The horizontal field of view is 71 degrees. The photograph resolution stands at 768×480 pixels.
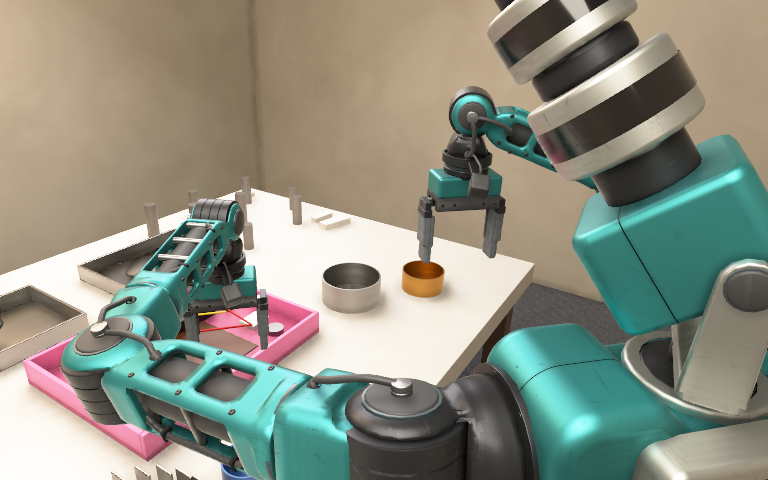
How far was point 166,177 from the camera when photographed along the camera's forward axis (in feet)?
11.16

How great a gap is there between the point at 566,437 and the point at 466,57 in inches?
114.85

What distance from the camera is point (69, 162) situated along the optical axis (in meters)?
2.85

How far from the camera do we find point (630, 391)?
1.150 feet

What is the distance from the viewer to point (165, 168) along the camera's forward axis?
11.091 ft

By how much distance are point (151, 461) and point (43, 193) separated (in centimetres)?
230.8

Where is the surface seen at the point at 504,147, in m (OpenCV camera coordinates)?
(0.161, -0.124, 0.721)

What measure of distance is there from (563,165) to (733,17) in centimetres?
256.9

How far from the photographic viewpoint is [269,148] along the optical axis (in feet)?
13.10

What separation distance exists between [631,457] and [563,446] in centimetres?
4.9

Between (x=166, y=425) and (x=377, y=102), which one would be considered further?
(x=377, y=102)

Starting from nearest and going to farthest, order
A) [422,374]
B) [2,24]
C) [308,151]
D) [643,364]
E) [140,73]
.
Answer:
[643,364] < [422,374] < [2,24] < [140,73] < [308,151]

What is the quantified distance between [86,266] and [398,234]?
3.381 ft

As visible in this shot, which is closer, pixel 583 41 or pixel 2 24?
pixel 583 41

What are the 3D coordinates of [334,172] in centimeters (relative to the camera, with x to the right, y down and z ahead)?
(-34.4, -47.0, 374.9)

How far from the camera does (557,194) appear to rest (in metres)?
2.98

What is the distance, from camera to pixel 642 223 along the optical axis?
335mm

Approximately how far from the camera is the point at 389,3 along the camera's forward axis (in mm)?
3124

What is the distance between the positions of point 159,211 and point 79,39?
1085mm

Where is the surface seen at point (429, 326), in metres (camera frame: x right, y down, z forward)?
(0.123, 0.233, 1.452)

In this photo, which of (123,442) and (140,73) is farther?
(140,73)

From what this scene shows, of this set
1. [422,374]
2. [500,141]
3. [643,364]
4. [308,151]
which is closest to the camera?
[643,364]

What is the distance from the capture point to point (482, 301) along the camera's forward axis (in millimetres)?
1585
